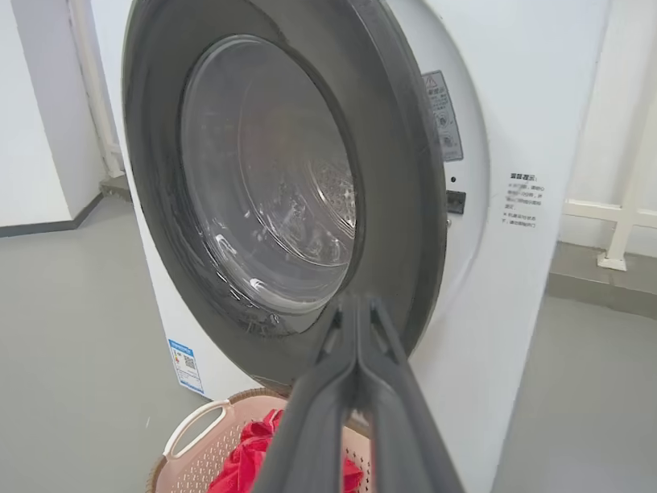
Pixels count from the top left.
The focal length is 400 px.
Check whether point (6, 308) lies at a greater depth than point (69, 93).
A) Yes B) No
B

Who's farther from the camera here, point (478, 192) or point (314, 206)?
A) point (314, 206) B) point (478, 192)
A

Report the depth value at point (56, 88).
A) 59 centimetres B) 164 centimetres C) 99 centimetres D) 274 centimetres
B

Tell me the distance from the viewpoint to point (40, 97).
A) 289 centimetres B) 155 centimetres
B

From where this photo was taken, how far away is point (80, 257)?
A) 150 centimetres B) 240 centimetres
A

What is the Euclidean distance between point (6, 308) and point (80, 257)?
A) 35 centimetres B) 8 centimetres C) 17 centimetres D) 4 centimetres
A

